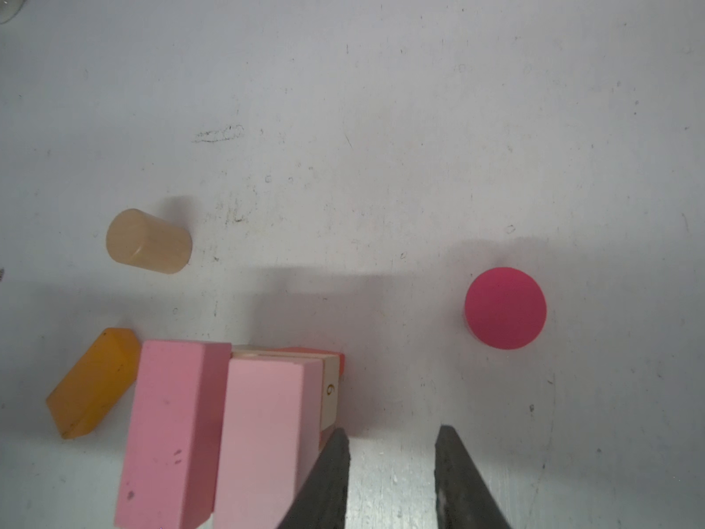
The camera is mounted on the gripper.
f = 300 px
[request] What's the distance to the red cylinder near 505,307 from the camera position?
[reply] The camera is 4.1 inches from the red cylinder near 505,307.
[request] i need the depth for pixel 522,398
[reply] Roughly 4.7 inches from the viewpoint.
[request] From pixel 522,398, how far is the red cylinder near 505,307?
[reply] Roughly 1.8 inches.
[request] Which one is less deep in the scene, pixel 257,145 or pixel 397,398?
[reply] Pixel 397,398 is the nearer one.
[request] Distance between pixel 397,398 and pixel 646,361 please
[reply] Roughly 4.2 inches.
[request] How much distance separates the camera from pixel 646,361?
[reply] Around 4.2 inches.
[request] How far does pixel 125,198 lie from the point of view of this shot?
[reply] Pixel 125,198 sits about 9.1 inches away.
